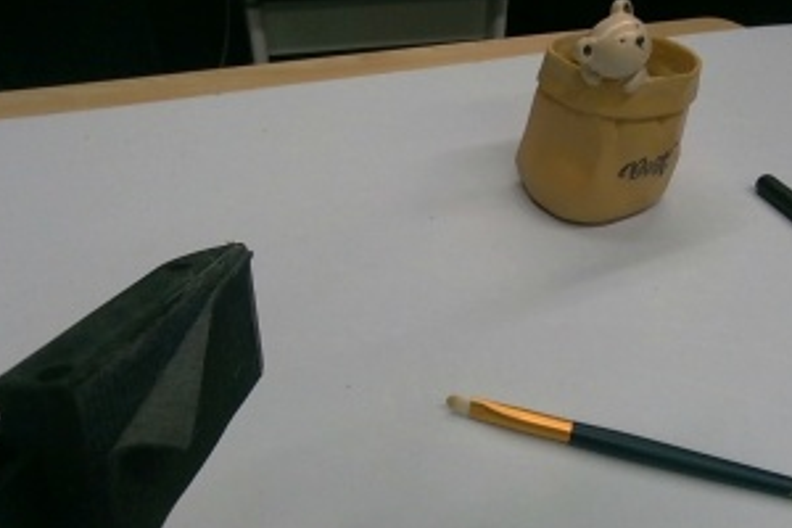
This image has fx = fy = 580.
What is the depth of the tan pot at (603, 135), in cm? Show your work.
True size ≈ 7.8 cm
Edge pixels: (530, 105), (680, 147)
Size in pixels = sqrt((680 - 530)^2 + (147 - 105)^2) = 156 px
Distance from the camera = focal length * true size / size in pixels = 580 * 7.8 / 156 = 29.0 cm
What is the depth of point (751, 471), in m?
0.185
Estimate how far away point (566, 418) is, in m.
0.202
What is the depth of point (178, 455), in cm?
6.8
